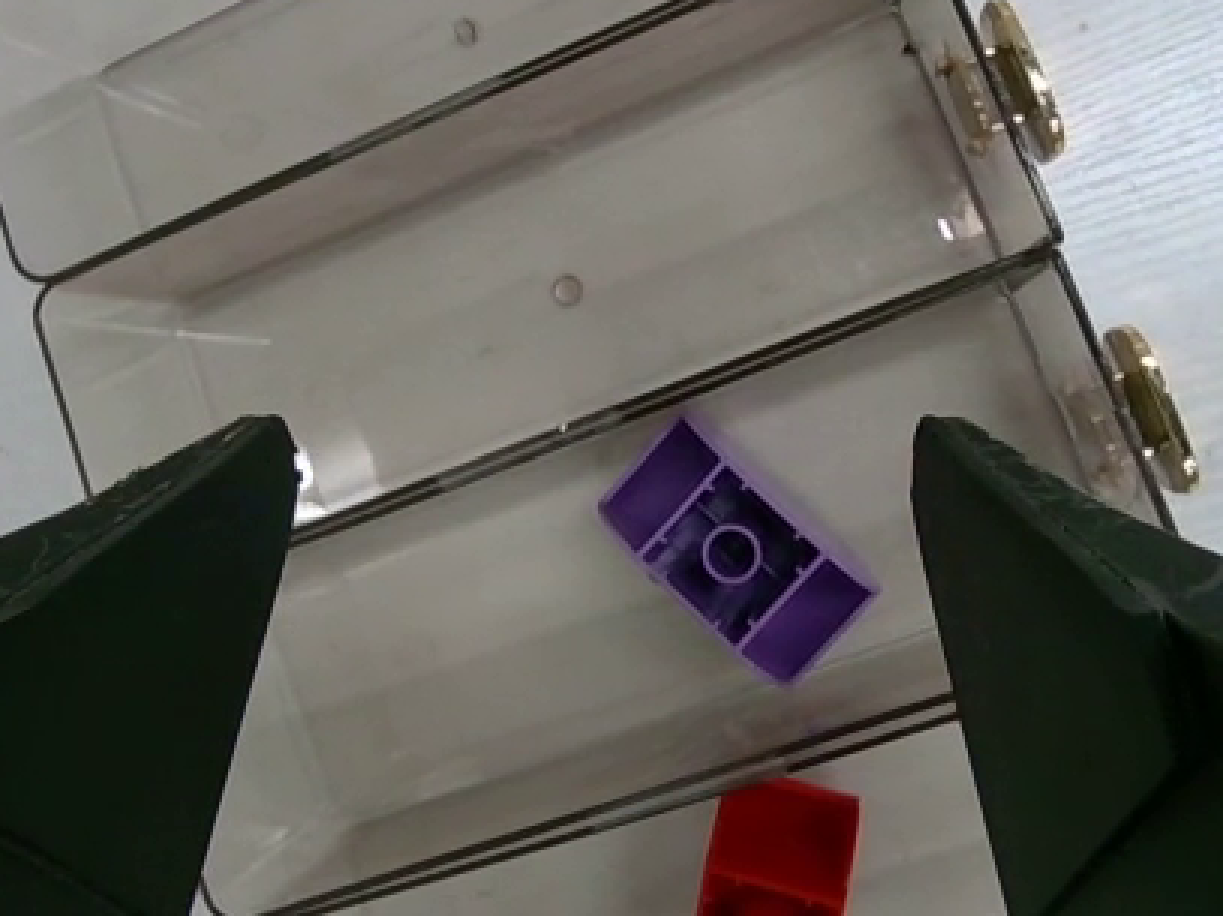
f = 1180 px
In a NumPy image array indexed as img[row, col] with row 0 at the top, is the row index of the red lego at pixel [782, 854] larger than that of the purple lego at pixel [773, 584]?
Yes.

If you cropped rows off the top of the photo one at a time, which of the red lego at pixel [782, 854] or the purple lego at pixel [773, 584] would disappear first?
The purple lego.

